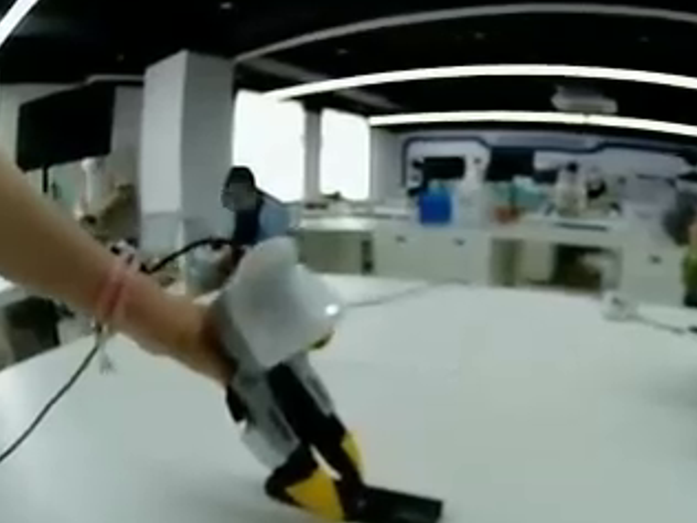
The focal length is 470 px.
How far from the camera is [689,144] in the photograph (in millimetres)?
3678

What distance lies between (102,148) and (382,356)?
1731 mm

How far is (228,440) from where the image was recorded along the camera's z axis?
45.5cm

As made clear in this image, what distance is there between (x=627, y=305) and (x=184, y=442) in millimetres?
862

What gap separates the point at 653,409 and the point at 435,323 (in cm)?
44.5

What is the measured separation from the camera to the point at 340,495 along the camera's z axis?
323 millimetres

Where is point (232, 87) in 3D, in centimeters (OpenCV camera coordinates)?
(-114.9, -164.4, 412.8)

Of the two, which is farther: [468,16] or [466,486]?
[468,16]

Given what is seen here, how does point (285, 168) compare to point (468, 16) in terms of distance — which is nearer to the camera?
point (468, 16)

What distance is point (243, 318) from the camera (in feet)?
0.958

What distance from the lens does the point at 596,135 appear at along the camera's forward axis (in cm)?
413.0

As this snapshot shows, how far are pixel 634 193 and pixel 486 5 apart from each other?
2172 mm

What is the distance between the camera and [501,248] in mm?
2848

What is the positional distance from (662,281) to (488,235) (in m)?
1.024

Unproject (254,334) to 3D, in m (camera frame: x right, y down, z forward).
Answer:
(-0.060, 0.044, 0.292)

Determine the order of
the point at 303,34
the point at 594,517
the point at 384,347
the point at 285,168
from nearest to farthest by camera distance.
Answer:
the point at 594,517
the point at 384,347
the point at 303,34
the point at 285,168

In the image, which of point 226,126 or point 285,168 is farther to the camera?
point 285,168

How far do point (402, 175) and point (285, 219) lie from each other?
7.805 ft

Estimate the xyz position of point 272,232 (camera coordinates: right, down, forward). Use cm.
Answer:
(-45.7, -17.6, 277.5)

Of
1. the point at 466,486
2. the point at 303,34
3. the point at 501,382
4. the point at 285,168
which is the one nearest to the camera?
the point at 466,486

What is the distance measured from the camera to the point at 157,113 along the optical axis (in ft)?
12.539

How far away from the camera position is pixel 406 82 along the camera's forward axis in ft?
15.879

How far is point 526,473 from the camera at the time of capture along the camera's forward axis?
0.361 metres
